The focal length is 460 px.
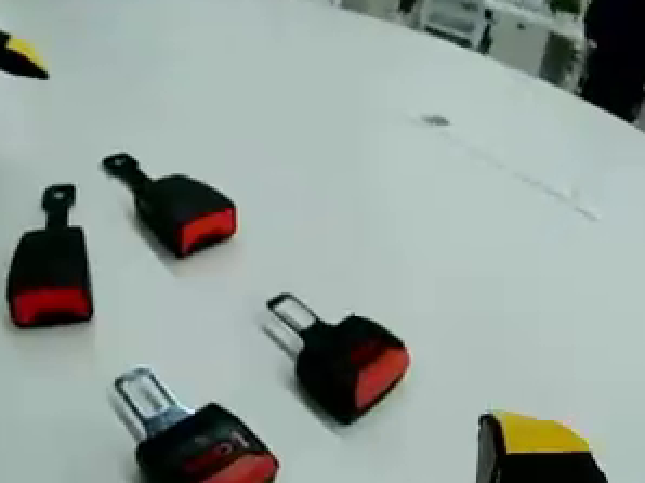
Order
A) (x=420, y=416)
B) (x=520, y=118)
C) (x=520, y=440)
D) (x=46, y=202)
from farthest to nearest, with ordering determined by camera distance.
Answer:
(x=520, y=118) → (x=46, y=202) → (x=420, y=416) → (x=520, y=440)

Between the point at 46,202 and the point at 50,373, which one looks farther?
the point at 46,202

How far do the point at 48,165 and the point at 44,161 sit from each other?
10 mm

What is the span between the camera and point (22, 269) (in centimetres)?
23.5

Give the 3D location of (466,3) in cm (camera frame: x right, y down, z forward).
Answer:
(110.6, -159.9, 283.2)

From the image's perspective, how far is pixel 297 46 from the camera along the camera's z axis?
0.852 meters

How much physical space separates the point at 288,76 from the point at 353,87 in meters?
0.103

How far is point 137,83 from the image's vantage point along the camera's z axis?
0.578 meters

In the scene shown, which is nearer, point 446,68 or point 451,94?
point 451,94

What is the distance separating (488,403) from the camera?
269 mm

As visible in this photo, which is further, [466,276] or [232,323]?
[466,276]

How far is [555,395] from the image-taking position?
0.921 ft

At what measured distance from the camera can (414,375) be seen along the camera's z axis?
27.7 cm

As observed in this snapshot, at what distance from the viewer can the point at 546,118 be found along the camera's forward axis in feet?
2.545

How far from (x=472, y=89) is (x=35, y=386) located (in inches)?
33.06

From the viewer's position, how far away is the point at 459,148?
57.0cm

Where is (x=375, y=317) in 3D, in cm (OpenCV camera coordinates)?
(3.7, 5.1, 31.1)

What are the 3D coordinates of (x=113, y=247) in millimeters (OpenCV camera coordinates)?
(-151, 7, 311)

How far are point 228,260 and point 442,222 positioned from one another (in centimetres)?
20.7

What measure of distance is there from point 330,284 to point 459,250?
0.437ft

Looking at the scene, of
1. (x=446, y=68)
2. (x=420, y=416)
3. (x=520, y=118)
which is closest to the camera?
(x=420, y=416)

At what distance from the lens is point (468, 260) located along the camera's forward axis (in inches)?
15.06

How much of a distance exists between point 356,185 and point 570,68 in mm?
2942
